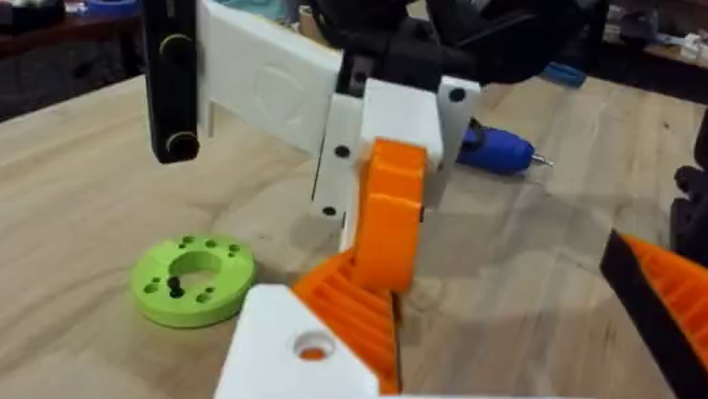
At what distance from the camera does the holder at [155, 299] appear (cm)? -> 34.5cm
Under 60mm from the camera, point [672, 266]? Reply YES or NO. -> NO
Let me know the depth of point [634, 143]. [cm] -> 67.7cm
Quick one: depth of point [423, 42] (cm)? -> 23.0cm
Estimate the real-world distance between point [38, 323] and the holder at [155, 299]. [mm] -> 79mm
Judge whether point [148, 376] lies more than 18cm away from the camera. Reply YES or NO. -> YES
